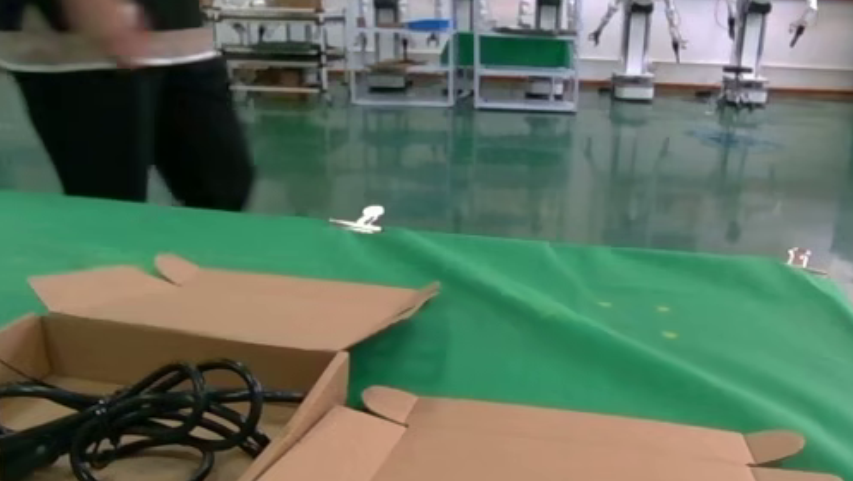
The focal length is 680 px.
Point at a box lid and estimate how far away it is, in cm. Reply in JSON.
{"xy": [285, 311], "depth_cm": 60.7}
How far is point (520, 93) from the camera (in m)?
6.005
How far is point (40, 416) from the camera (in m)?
0.471
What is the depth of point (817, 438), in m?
0.494
